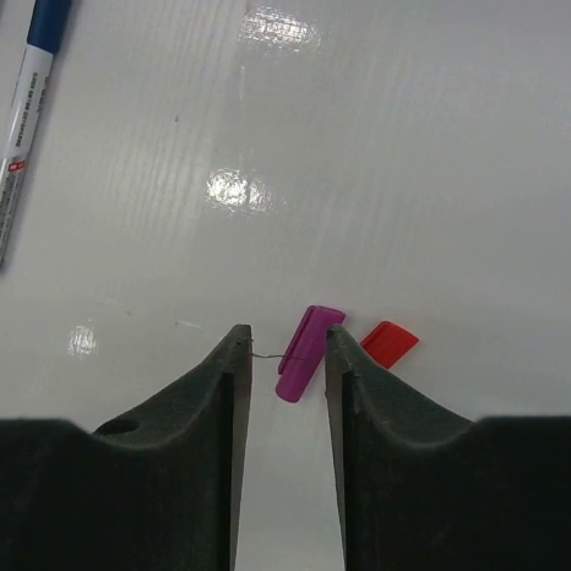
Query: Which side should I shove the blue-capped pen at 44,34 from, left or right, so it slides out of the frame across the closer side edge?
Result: Right.
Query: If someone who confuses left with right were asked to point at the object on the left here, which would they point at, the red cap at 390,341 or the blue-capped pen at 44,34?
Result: The red cap.
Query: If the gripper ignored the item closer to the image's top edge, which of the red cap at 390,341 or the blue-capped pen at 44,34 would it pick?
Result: The red cap.
